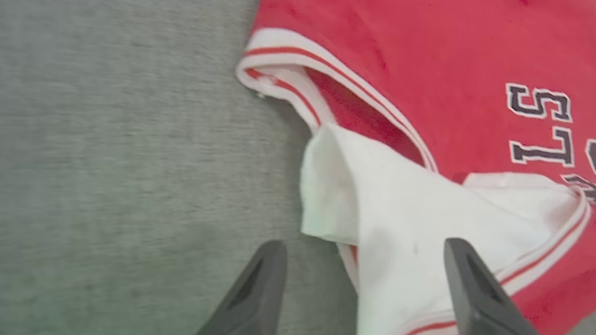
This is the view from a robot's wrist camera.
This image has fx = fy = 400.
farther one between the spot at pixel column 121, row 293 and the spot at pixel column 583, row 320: the spot at pixel column 583, row 320
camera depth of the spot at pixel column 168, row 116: 0.147 metres
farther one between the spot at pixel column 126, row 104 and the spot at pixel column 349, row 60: the spot at pixel column 349, row 60
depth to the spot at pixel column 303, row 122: 0.164 metres
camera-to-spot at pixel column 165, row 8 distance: 0.163 metres
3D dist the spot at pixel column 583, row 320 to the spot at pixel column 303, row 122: 0.184 metres
